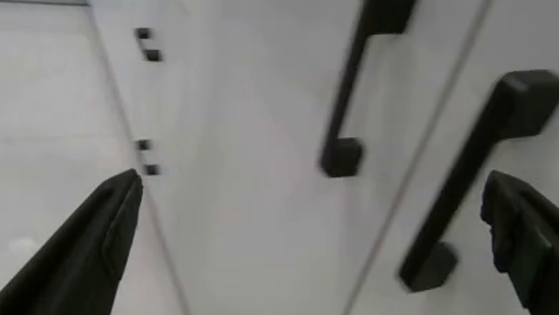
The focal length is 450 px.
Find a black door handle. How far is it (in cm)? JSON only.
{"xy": [527, 93], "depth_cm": 13.7}
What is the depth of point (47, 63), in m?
1.384
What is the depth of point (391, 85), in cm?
21.7
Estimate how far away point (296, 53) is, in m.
0.301
